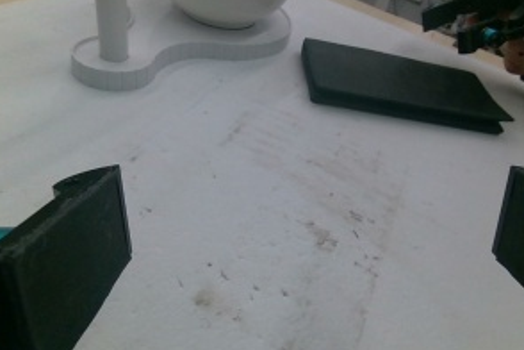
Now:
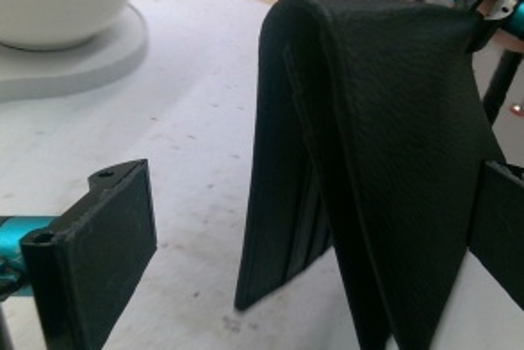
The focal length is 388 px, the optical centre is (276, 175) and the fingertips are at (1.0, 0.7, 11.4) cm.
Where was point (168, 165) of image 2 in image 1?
[308, 116]
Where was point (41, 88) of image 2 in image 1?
[221, 52]
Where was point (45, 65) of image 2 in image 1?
[224, 37]
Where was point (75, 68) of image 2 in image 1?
[244, 42]
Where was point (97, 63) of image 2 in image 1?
[258, 41]
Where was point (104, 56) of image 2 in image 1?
[262, 37]
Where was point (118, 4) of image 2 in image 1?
[279, 2]
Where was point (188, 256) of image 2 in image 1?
[325, 171]
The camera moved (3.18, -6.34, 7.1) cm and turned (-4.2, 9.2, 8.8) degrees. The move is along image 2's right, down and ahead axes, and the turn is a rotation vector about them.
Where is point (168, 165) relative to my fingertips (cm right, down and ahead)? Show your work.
Match in image 1: (308, 116)
Lens distortion: small
With the camera's turn undone = (308, 116) rotated by (4.2, -9.2, -8.8) degrees = (234, 87)
Disparity in y = 87 - 165 = -78 px
Pixels from centre = 87 - 175 = -88 px
Depth = (focal length * move down - pixels from centre * move ahead) / disparity = (388 * (-6.34) - (-88) * 7.1) / (-78) = (-2459.92 - (-624.8)) / (-78) = -1835.12 / (-78) = 23.5 cm
Right of the camera = (x - centre x) * depth / focal length = (168 - 276) * 23.5 / 388 = -6.5 cm
Down from the camera = (y - centre y) * depth / focal length = (165 - 175) * 23.5 / 388 = -0.6 cm
Offset = (right, down, depth) - fingertips = (-6.5, -0.6, 23.5) - (1.0, 0.7, 11.4) = (-7.5, -1.3, 12.1) cm
Would closing now pinch that exact spot? no
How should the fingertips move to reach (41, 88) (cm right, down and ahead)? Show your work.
Match in image 1: (221, 52)
Lens distortion: small
With the camera's turn undone = (221, 52) rotated by (4.2, -9.2, -8.8) degrees = (131, 30)
Disparity in x = 131 - 41 = 90 px
Pixels from centre = 131 - 276 = -145 px
Depth = (focal length * move right - pixels from centre * move ahead) / disparity = (388 * 3.18 - (-145) * 7.1) / 90 = (1233.84 - (-1029.5)) / 90 = 2263.34 / 90 = 25.1 cm
Right of the camera = (x - centre x) * depth / focal length = (41 - 276) * 25.1 / 388 = -15.2 cm
Down from the camera = (y - centre y) * depth / focal length = (88 - 175) * 25.1 / 388 = -5.6 cm
Offset = (right, down, depth) - fingertips = (-15.2, -5.6, 25.1) - (1.0, 0.7, 11.4) = (-16.2, -6.3, 13.7) cm
Would closing now pinch that exact spot? no
